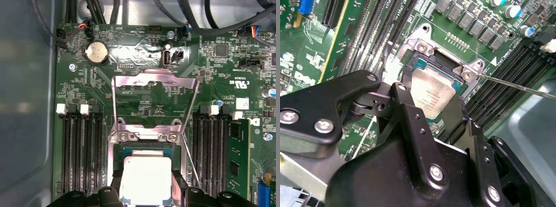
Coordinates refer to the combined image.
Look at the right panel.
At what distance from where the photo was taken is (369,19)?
132 mm

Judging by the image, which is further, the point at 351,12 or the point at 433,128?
the point at 433,128

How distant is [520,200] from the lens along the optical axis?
0.288 feet

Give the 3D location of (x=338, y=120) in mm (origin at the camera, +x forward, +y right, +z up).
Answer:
(68, -31, -7)

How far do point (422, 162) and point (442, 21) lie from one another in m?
0.11

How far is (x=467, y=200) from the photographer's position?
6.7cm

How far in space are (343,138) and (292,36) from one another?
11.5 centimetres

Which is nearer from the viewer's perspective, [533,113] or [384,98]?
[384,98]

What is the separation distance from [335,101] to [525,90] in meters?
0.10

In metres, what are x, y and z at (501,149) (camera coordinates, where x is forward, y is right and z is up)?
(0.108, 0.053, -0.029)

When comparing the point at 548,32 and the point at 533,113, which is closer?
the point at 548,32

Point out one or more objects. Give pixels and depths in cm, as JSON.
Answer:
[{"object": "cpu", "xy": [430, 90], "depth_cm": 15.0}]

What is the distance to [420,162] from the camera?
0.06m

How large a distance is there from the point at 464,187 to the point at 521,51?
0.12m

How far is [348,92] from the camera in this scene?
0.09 m

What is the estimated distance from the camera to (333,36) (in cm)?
14.2

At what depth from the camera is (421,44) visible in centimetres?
13.8

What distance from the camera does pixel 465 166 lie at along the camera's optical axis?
83mm
